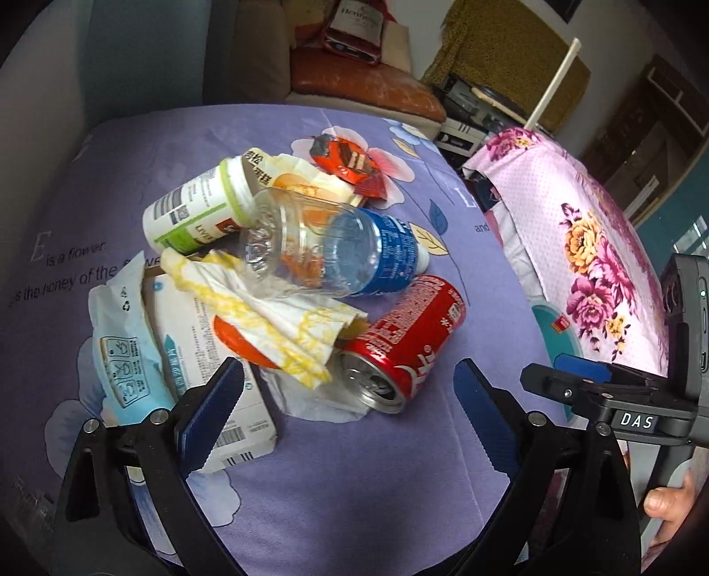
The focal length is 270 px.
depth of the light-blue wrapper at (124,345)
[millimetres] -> 121 mm
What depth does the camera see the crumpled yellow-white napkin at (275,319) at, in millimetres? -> 149 mm
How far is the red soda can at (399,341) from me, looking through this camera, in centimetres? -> 15.2 cm
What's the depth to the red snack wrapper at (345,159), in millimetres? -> 247 mm
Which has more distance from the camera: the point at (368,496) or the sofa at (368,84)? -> the sofa at (368,84)
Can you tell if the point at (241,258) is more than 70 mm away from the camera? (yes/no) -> yes
